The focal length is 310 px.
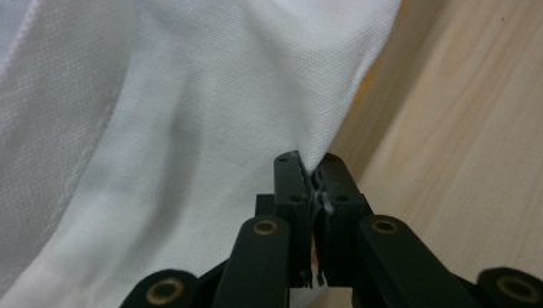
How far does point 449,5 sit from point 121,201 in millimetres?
168

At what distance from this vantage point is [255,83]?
0.120 metres

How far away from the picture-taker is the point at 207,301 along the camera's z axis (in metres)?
0.062

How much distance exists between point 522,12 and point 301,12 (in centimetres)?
10.8

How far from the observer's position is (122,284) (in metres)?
0.112

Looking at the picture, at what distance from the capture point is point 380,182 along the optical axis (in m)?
0.127

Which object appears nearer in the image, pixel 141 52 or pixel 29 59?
pixel 29 59

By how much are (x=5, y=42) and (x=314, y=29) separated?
0.129m

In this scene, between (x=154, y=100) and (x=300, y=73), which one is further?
(x=154, y=100)

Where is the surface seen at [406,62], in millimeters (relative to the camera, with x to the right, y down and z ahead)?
(62, -42, 140)

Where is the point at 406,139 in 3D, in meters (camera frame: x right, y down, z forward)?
(0.058, -0.006, 0.131)

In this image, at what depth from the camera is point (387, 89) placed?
0.138 m

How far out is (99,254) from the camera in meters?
0.113

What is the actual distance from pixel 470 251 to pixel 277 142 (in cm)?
8.6

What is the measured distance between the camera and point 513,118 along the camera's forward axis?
12.8cm

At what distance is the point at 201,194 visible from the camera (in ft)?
0.389

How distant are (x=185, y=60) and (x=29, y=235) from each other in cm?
8.1

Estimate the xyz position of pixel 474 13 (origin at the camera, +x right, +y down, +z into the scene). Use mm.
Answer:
(95, -65, 141)

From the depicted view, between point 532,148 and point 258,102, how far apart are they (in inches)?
4.49

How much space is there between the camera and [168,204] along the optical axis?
11.8cm

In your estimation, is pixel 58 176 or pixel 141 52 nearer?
pixel 58 176
